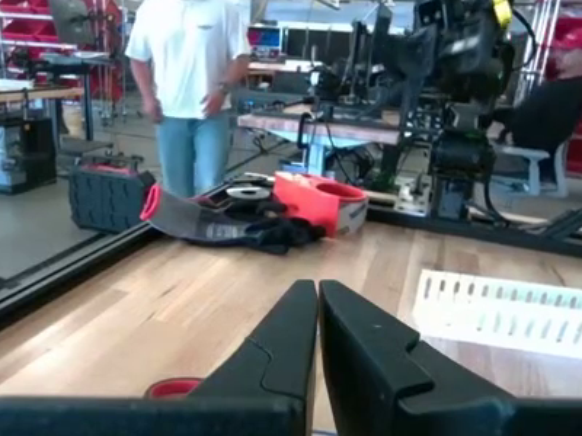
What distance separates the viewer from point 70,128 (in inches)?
171.69

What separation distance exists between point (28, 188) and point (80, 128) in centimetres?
102.8

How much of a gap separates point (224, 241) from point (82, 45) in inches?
171.62

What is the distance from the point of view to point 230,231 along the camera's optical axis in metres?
0.628

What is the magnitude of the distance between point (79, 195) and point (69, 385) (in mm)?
2914

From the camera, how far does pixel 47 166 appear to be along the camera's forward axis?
12.325 feet

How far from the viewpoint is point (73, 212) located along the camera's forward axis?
3.028 metres

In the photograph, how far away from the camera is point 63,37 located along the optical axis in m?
4.085

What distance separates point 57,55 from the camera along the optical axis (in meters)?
4.016

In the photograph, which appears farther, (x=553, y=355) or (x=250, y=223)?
(x=250, y=223)

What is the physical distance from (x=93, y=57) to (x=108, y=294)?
435.0 cm

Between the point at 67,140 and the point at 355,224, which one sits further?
the point at 67,140

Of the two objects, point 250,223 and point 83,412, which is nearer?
point 83,412

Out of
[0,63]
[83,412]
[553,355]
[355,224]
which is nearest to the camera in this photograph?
[83,412]

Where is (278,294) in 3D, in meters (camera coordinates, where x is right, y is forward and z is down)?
(-0.014, 0.503, 0.081)

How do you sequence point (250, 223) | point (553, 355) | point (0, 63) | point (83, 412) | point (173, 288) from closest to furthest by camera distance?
point (83, 412) → point (553, 355) → point (173, 288) → point (250, 223) → point (0, 63)

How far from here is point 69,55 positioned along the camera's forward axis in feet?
13.545

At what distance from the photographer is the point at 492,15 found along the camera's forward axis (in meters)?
0.558

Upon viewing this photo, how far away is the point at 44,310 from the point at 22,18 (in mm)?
4551

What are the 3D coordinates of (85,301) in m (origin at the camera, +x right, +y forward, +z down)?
(-0.205, 0.458, 0.083)

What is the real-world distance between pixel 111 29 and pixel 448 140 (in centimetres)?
461.3

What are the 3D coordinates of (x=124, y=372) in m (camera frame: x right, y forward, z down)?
(-0.131, 0.364, 0.122)

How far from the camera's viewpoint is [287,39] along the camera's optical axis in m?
4.021
